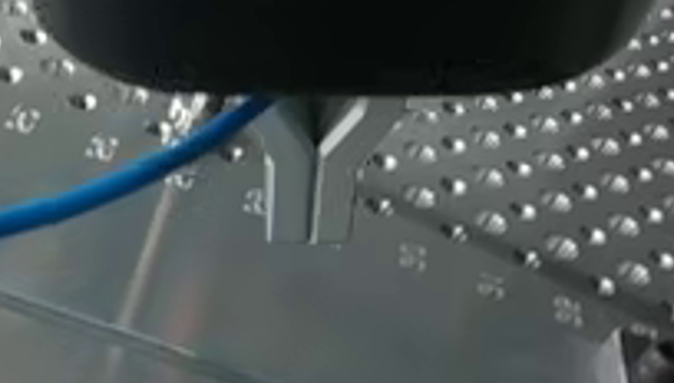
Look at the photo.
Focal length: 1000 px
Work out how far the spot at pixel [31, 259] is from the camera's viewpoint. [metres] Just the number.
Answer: 0.201
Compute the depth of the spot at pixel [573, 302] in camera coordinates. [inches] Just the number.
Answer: 10.1
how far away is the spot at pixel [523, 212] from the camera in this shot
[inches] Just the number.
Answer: 11.1
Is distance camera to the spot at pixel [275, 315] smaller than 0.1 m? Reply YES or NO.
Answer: NO.
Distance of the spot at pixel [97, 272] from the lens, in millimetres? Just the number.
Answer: 205
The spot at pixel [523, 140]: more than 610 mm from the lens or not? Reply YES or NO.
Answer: NO.
